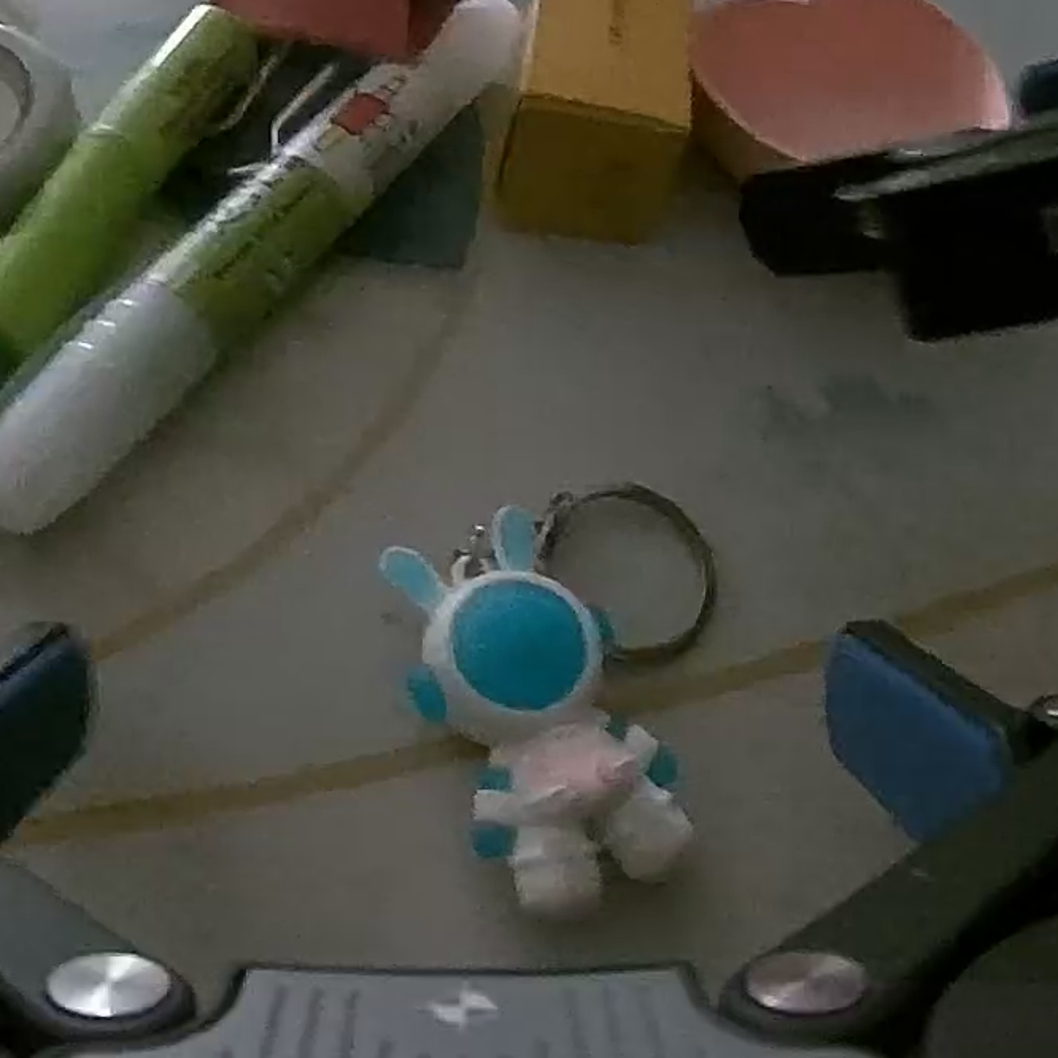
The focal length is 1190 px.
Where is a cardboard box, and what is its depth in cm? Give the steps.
Position in the image: (599, 126)
Edge pixels: (526, 50), (689, 80)
Size in pixels = √((689 - 526)² + (80 - 50)²) = 166 px
True size ≈ 2.9 cm
Distance = focal length × true size / size in pixels = 1190 × 2.9 / 166 = 20.8 cm
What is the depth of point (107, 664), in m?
0.166
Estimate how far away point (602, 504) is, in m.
0.192
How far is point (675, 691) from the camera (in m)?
0.176
